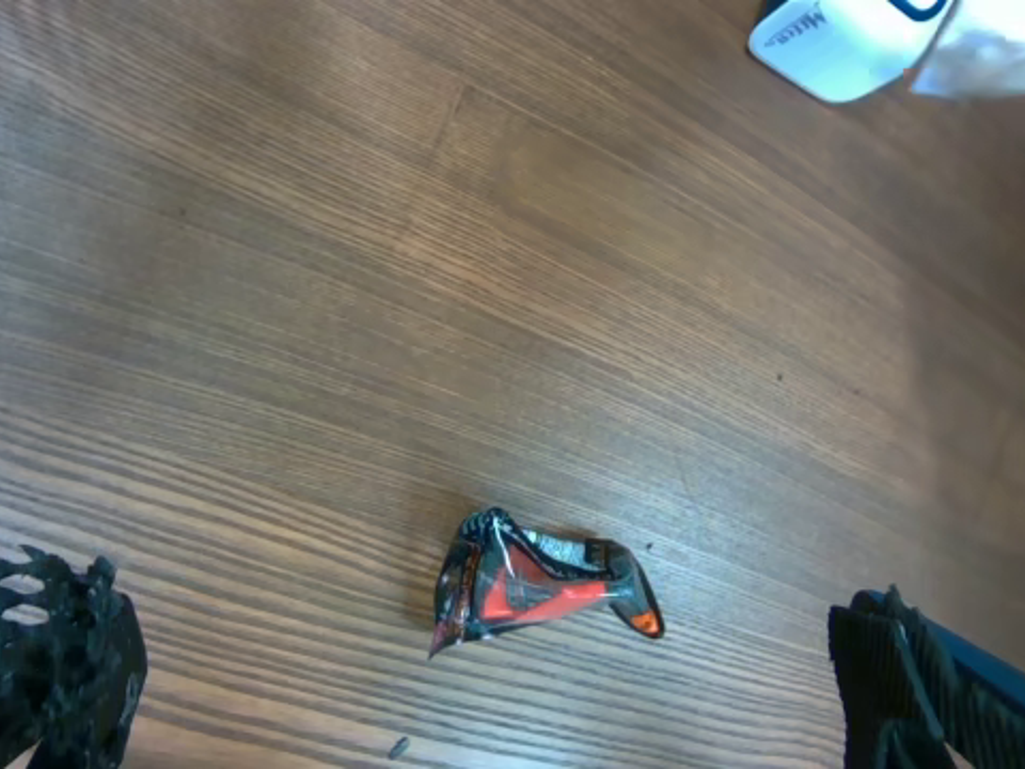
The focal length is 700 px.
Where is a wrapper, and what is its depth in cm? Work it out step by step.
Position in the image: (537, 588)
Opposite edges: (437, 585), (641, 567)
Apparent span = √((641 − 437)² + (585 − 567)²) = 205 px
Physical span ≈ 11.0 cm
Depth = focal length × physical span / apparent span = 700 × 11.0 / 205 = 37.6 cm
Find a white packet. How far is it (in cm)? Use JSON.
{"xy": [1019, 43], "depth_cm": 32.2}
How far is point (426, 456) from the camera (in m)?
0.35
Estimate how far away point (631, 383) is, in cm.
39.5
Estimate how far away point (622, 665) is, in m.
0.40
